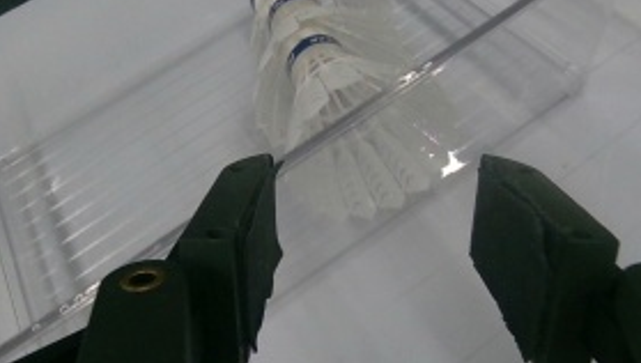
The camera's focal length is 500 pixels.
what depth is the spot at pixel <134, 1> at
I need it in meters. It's about 0.304 m away.
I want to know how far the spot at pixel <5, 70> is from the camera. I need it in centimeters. It's roughly 29.8 cm from the lens.
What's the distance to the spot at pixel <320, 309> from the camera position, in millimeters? 184 mm or so.
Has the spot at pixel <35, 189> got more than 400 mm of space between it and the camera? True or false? false
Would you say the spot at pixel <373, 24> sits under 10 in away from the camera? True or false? true
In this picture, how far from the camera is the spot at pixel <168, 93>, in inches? Approximately 10.1 in.
